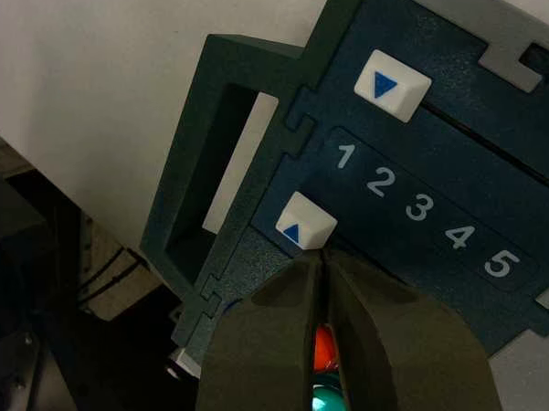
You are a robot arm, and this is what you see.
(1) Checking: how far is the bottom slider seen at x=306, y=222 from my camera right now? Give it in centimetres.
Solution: 13.9 centimetres
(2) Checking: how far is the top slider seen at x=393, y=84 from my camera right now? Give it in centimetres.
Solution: 10.4 centimetres
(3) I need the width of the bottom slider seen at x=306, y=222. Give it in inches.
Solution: 0.8 inches
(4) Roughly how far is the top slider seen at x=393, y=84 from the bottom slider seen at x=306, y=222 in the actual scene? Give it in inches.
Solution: 2.3 inches
